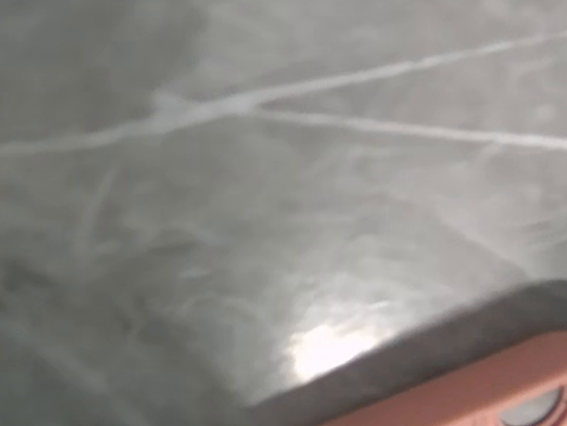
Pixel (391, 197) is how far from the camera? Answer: The estimated depth of pixel (391, 197) from the camera is 0.086 metres.
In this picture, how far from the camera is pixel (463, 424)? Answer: The depth of pixel (463, 424) is 0.096 metres.
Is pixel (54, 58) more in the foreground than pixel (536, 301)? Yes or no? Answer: yes
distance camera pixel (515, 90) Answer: From the viewpoint of this photo, pixel (515, 90) is 0.085 metres away.
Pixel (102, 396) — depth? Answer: The picture puts pixel (102, 396) at a depth of 0.084 metres.
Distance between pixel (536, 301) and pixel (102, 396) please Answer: A string stretched from pixel (536, 301) to pixel (102, 396) would measure 0.077 metres.
